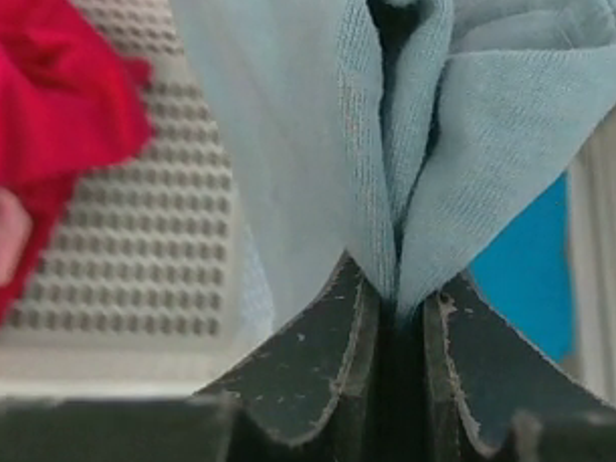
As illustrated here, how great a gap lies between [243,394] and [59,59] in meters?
0.422

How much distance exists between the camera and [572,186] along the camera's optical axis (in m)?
0.572

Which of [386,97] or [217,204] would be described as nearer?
[386,97]

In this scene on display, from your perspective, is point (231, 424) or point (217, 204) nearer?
point (231, 424)

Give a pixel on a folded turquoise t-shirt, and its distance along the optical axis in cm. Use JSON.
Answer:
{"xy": [532, 259], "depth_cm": 54.6}

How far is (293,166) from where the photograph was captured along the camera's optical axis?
0.492 feet

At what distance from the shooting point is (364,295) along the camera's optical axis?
11.1 centimetres

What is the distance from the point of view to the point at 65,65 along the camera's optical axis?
1.518 feet

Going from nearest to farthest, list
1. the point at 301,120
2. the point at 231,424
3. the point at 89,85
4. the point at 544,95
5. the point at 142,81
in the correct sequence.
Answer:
1. the point at 231,424
2. the point at 544,95
3. the point at 301,120
4. the point at 89,85
5. the point at 142,81

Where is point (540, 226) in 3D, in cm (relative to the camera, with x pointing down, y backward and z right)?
(-0.2, -55.2, 16.5)

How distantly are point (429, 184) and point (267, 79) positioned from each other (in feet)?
0.148

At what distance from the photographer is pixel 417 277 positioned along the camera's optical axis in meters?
0.115

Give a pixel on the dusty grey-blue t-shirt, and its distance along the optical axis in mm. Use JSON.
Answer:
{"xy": [326, 57], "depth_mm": 122}

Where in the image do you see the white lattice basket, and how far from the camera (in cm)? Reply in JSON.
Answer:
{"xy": [144, 239], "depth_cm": 52.8}

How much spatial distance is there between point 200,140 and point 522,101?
0.447m

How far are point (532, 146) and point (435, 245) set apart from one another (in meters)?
0.021

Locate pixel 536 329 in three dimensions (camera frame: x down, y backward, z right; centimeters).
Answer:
(6.8, -53.5, 15.6)

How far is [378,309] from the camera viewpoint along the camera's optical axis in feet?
0.350

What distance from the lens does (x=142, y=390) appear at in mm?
506

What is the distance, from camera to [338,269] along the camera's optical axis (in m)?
0.124
